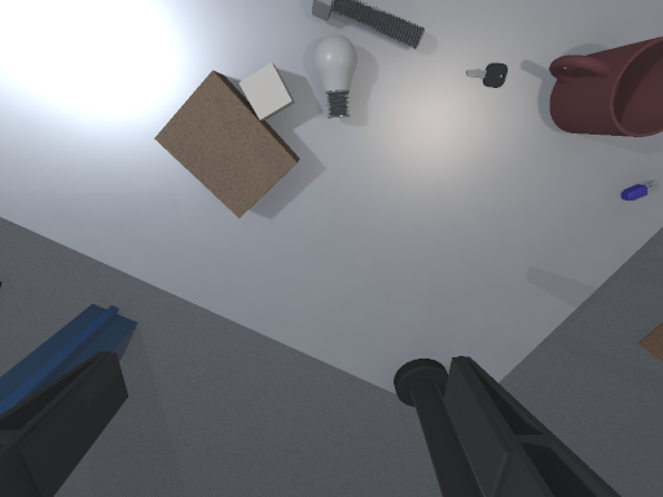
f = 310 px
distance from camera to the plug at (639, 190)?
[1] 0.553 m
[2] 0.186 m
[3] 0.385 m
[4] 0.267 m
=> 3
Say which is more distant from the camera: the key at (491, 74) or point (304, 408).
[1] point (304, 408)
[2] the key at (491, 74)
=> 1
Let me know the depth of the bolt at (373, 20).
[1] 0.625 m
[2] 0.302 m
=> 2
I want to know how far the block at (267, 92) is from the key at (491, 74).
[1] 0.477 m
[2] 0.245 m
[3] 0.927 m
=> 2
